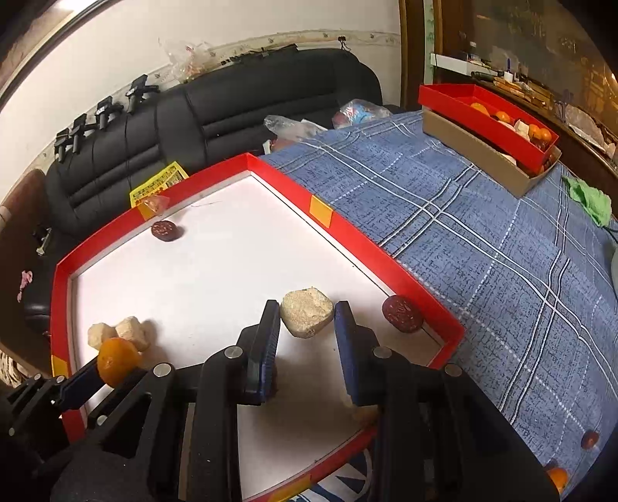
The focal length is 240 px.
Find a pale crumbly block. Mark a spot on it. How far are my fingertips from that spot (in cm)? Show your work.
Where the fingertips would meet: pixel (307, 317), depth ≈ 12.9 cm
Pale crumbly block: pixel (306, 317), depth ≈ 11.4 cm
Ahead = object depth - fingertip depth = 11.4 - 12.9 = -1.5 cm
Right of the fingertips ≈ -0.1 cm
Down from the fingertips ≈ -0.4 cm
Total distance = √(ahead² + right² + down²) = √((-1.5)² + (-0.1)² + (-0.4)²) = 1.6 cm
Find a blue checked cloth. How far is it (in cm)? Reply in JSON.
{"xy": [483, 239], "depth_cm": 17.9}
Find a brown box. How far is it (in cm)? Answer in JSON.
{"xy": [471, 149], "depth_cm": 25.5}
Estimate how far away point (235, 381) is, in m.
0.070
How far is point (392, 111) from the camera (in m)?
0.934
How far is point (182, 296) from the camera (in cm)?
16.1
